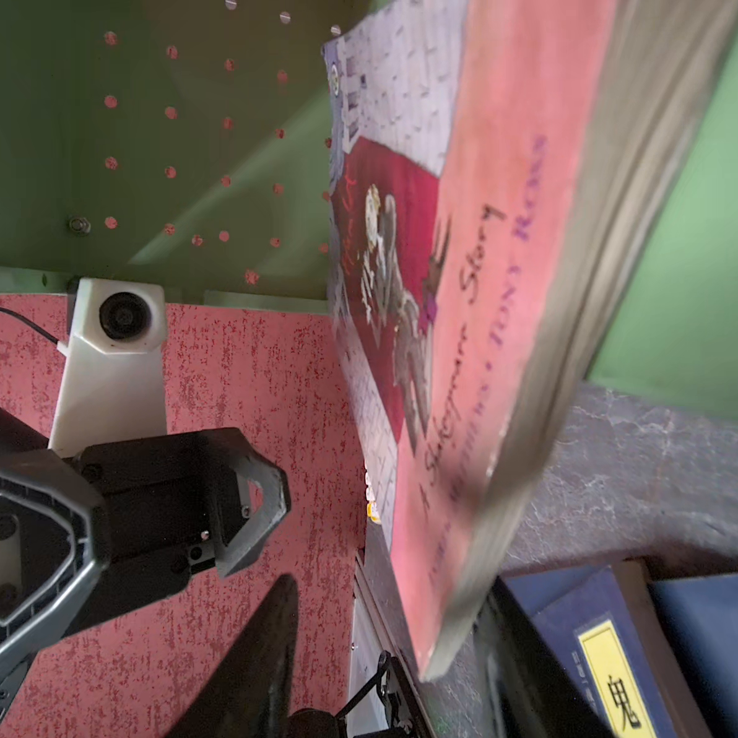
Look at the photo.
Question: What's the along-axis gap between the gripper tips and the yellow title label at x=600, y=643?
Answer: Approximately 47 mm.

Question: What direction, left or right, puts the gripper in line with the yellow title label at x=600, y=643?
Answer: Right.

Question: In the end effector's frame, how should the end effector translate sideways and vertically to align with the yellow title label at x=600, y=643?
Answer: Right: 93 mm, down: 90 mm.

